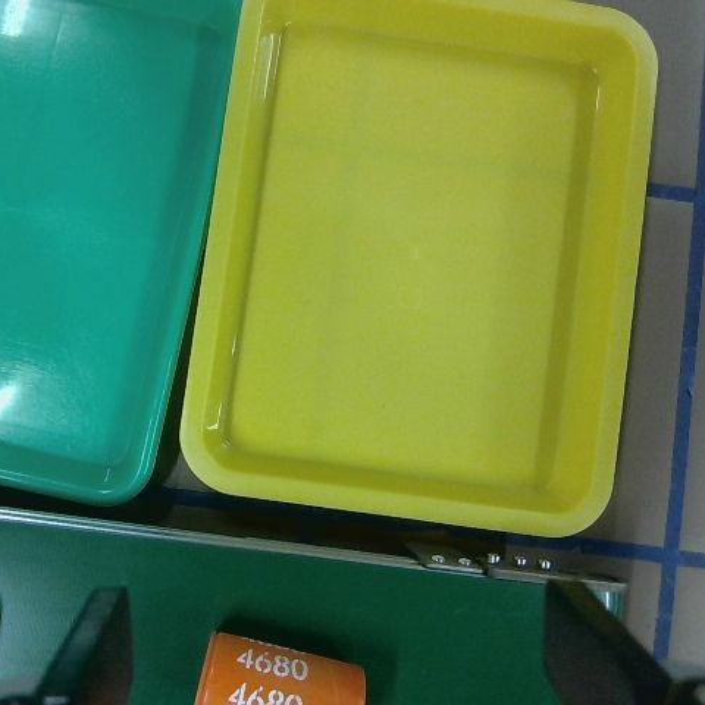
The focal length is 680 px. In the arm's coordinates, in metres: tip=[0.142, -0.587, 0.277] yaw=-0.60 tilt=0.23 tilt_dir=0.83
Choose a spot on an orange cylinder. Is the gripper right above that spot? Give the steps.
Orange cylinder: at (247, 671)
Spot straight below the gripper: (291, 499)
Offset right in the image ≈ -0.027 m
Offset up in the image ≈ -0.080 m
Image right, in the arm's axes = (cos(yaw), sin(yaw)) = (cos(-0.60), sin(-0.60)) = (0.825, -0.565)
Image up, in the arm's axes = (-sin(yaw), cos(yaw)) = (0.565, 0.825)
Move = offset right · image right + offset up · image up = -0.027 · (0.825, -0.565) + (-0.080) · (0.565, 0.825) = (-0.067, -0.051) m
New position = tip + move = (0.142, -0.587) + (-0.067, -0.051) = (0.075, -0.638) m
Distance to move = √((-0.067)² + (-0.051)²) = 0.084 m
Lined up (within 0.02 m)? 0.084 ≥ 0.02, so no
